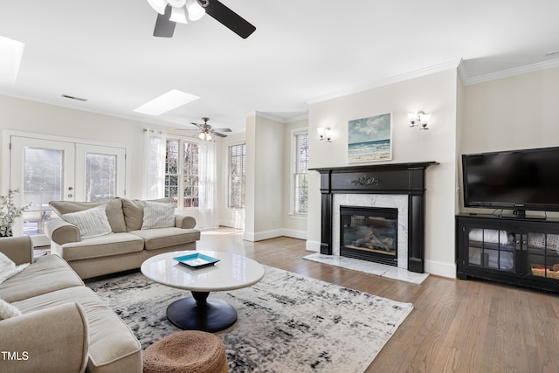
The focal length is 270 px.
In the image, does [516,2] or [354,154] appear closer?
[516,2]

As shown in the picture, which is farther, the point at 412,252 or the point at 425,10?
the point at 412,252

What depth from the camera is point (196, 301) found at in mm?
2359

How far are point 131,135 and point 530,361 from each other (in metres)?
6.85

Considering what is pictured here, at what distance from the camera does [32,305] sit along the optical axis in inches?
60.9

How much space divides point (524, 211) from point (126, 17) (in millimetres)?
4748

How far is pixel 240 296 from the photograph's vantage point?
2742 mm

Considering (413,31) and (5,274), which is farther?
(413,31)

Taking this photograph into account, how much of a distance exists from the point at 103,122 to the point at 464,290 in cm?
674

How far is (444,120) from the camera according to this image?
3.46 metres

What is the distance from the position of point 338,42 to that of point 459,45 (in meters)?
1.36

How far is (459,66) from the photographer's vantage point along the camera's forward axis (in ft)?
11.1

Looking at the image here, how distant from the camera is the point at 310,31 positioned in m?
2.77

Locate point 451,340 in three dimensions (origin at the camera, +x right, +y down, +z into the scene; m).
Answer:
(1.31, 1.17, 2.04)

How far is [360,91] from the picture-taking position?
4207 millimetres

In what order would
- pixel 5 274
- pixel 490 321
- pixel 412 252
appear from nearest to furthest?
1. pixel 5 274
2. pixel 490 321
3. pixel 412 252

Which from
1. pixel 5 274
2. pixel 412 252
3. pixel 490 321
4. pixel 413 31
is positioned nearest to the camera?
pixel 5 274

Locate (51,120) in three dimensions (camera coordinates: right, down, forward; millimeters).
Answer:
(-4177, -1218, 4918)

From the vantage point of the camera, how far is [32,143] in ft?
15.4

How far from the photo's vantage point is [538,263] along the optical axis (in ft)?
9.68

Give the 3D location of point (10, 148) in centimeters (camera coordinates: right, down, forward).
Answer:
(-450, -64, 448)

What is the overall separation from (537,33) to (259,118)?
427 centimetres

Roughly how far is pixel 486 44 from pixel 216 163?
6.18 meters
